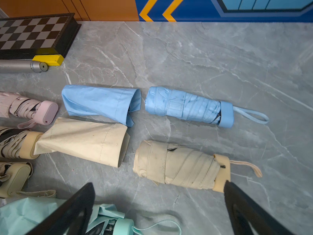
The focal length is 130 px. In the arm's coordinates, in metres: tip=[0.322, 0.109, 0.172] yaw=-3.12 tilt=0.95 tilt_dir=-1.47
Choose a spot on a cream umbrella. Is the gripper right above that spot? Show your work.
Cream umbrella: pixel (179, 166)
Going straight down, the gripper lands at: (170, 190)
Offset right in the picture ≈ 0.017 m
Offset up in the picture ≈ 0.031 m
Picture right, in the arm's axes = (cos(yaw), sin(yaw)) = (cos(-3.12), sin(-3.12)) = (-1.000, -0.022)
Picture up, in the arm's axes = (-sin(yaw), cos(yaw)) = (0.022, -1.000)
Move = offset right * picture right + offset up * picture up = 0.017 * (-1.000, -0.022) + 0.031 * (0.022, -1.000) = (-0.016, -0.031) m
Target = tip + move = (0.322, 0.109) + (-0.016, -0.031) = (0.306, 0.078) m
Length of the move = sqrt((-0.016)^2 + (-0.031)^2) = 0.035 m
Lined up (within 0.02 m)? 0.035 >= 0.02, so no
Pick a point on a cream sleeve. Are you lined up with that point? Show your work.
Cream sleeve: pixel (83, 140)
Going straight down, the gripper lands at: (170, 190)
Offset right in the picture ≈ -0.161 m
Offset up in the picture ≈ 0.077 m
Picture right, in the arm's axes = (cos(yaw), sin(yaw)) = (cos(-3.12), sin(-3.12)) = (-1.000, -0.022)
Picture up, in the arm's axes = (-sin(yaw), cos(yaw)) = (0.022, -1.000)
Move = offset right * picture right + offset up * picture up = -0.161 * (-1.000, -0.022) + 0.077 * (0.022, -1.000) = (0.163, -0.073) m
Target = tip + move = (0.322, 0.109) + (0.163, -0.073) = (0.485, 0.036) m
Length of the move = sqrt(0.163^2 + (-0.073)^2) = 0.179 m
Lined up (within 0.02 m)? 0.179 >= 0.02, so no
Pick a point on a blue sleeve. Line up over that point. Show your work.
Blue sleeve: pixel (100, 101)
Going straight down, the gripper lands at: (170, 190)
Offset right in the picture ≈ -0.144 m
Offset up in the picture ≈ 0.155 m
Picture right, in the arm's axes = (cos(yaw), sin(yaw)) = (cos(-3.12), sin(-3.12)) = (-1.000, -0.022)
Picture up, in the arm's axes = (-sin(yaw), cos(yaw)) = (0.022, -1.000)
Move = offset right * picture right + offset up * picture up = -0.144 * (-1.000, -0.022) + 0.155 * (0.022, -1.000) = (0.147, -0.152) m
Target = tip + move = (0.322, 0.109) + (0.147, -0.152) = (0.469, -0.043) m
Length of the move = sqrt(0.147^2 + (-0.152)^2) = 0.211 m
Lined up to begin with (within 0.02 m)? 0.211 >= 0.02, so no
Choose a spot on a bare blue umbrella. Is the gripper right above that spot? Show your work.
Bare blue umbrella: pixel (187, 108)
Going straight down, the gripper lands at: (170, 190)
Offset right in the picture ≈ 0.039 m
Offset up in the picture ≈ 0.132 m
Picture right, in the arm's axes = (cos(yaw), sin(yaw)) = (cos(-3.12), sin(-3.12)) = (-1.000, -0.022)
Picture up, in the arm's axes = (-sin(yaw), cos(yaw)) = (0.022, -1.000)
Move = offset right * picture right + offset up * picture up = 0.039 * (-1.000, -0.022) + 0.132 * (0.022, -1.000) = (-0.036, -0.133) m
Target = tip + move = (0.322, 0.109) + (-0.036, -0.133) = (0.286, -0.024) m
Length of the move = sqrt((-0.036)^2 + (-0.133)^2) = 0.138 m
Lined up (within 0.02 m)? 0.138 >= 0.02, so no
